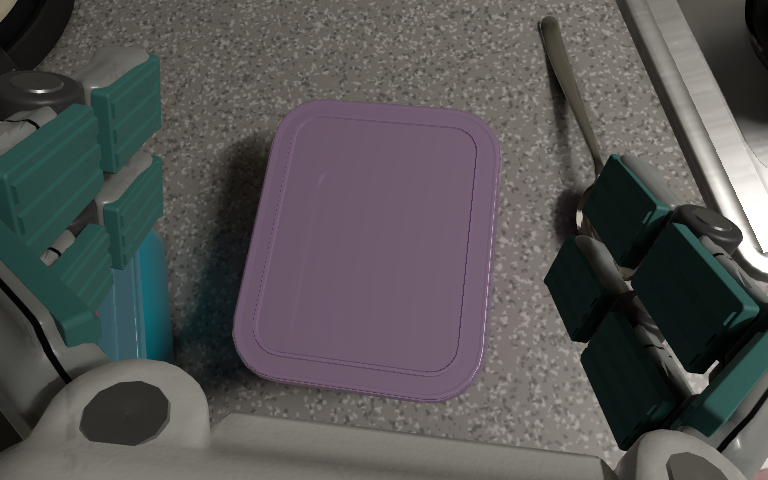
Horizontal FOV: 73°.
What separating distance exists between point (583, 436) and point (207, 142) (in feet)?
0.954

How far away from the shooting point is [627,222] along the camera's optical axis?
0.426ft

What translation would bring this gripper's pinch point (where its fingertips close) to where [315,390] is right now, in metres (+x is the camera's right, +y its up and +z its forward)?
(-0.038, -0.102, 0.145)

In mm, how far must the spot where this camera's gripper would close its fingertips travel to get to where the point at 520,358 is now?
181

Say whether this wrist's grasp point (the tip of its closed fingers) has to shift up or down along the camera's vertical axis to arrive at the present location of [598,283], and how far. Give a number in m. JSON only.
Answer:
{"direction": "down", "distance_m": 0.028}

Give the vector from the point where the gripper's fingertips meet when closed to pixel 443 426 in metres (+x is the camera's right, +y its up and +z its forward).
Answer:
(0.034, -0.118, 0.134)

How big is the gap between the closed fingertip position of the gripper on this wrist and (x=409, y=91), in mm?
216

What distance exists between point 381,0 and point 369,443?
0.369 m

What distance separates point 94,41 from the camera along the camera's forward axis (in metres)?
0.379

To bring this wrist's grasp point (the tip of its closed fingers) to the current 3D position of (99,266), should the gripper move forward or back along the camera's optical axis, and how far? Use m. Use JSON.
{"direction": "back", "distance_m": 0.034}

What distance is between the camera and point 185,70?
36.5cm

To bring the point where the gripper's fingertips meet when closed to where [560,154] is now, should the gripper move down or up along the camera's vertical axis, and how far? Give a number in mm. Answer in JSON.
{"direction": "up", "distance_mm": 38}

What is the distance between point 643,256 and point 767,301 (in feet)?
0.110

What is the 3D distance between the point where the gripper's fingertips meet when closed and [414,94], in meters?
0.214

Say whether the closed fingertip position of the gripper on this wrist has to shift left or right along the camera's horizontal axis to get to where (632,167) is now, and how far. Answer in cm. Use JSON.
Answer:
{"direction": "right", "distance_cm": 6.7}

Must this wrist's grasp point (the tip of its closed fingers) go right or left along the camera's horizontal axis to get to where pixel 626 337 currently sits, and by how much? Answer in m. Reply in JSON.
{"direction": "right", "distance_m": 0.060}

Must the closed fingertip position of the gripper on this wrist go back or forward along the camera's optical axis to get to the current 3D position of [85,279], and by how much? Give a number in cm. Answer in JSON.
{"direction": "back", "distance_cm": 3.9}

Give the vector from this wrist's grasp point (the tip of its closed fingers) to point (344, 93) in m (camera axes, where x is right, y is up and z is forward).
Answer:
(-0.026, 0.083, 0.201)

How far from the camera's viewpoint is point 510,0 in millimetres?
362

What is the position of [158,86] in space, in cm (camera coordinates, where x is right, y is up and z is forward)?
(-5.6, 3.8, 12.8)
